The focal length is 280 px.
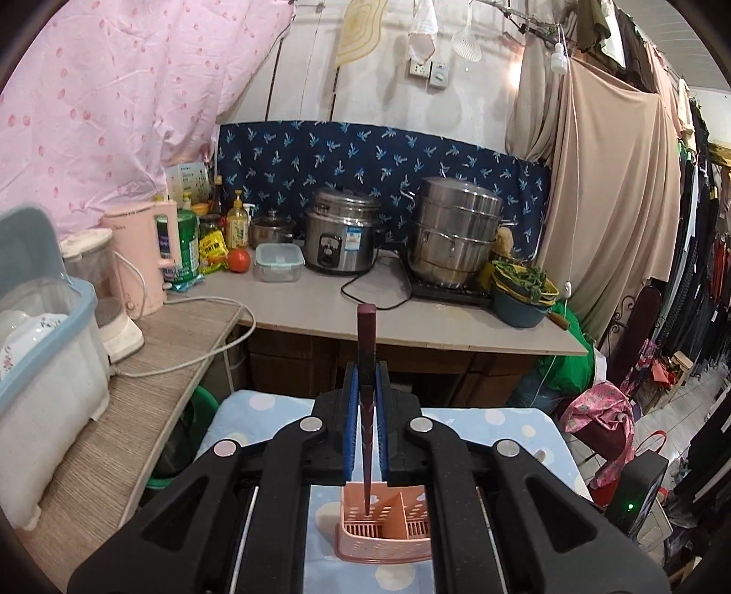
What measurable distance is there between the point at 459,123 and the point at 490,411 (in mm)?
1150

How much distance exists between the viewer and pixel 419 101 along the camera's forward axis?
0.99m

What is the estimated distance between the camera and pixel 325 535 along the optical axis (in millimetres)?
265

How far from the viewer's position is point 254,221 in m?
1.00

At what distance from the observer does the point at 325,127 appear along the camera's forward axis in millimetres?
943

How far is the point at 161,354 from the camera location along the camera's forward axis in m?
0.42

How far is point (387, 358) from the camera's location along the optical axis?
803 mm

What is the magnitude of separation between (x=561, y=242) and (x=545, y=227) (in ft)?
0.32

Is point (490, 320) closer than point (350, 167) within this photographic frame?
Yes

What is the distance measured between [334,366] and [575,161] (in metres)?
1.25

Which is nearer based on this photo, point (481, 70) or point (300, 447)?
point (300, 447)

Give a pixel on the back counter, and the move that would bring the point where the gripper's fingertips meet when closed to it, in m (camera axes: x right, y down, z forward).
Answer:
(411,320), offset (0.122, 0.030, 0.615)

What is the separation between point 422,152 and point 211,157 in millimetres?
888

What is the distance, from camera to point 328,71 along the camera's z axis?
3.003 feet

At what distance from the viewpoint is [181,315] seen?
538 mm

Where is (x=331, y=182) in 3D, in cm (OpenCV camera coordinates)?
(-14.0, -45.4, 105.8)

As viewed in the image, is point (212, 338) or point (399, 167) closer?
point (212, 338)

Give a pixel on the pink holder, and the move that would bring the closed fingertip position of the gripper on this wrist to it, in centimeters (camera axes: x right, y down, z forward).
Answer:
[389, 535], offset (2.7, 24.6, 11.0)

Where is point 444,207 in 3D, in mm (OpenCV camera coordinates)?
(226, -255, 761)
